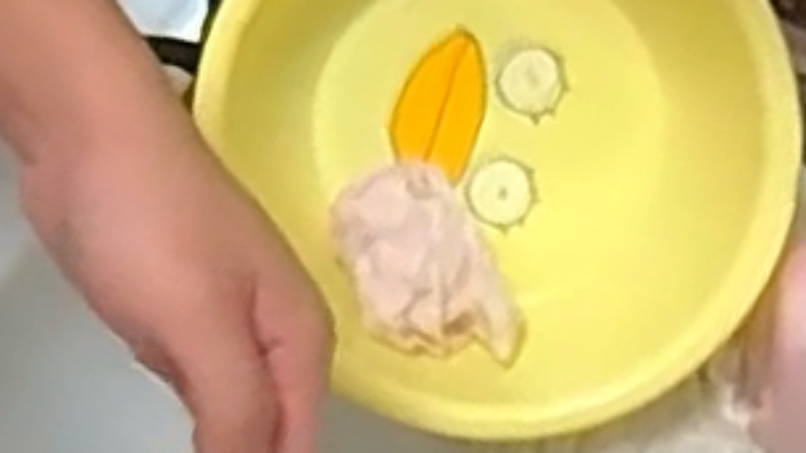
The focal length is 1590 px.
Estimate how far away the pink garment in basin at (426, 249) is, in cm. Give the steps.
Endpoints: (415, 162), (499, 362)
Physical size ≈ 9.0 cm
Size in the image = √((499 − 415)² + (362 − 162)²) = 217 px
Distance from the camera = focal length × physical size ÷ size in the image = 1590 × 9.0 ÷ 217 = 65.9 cm
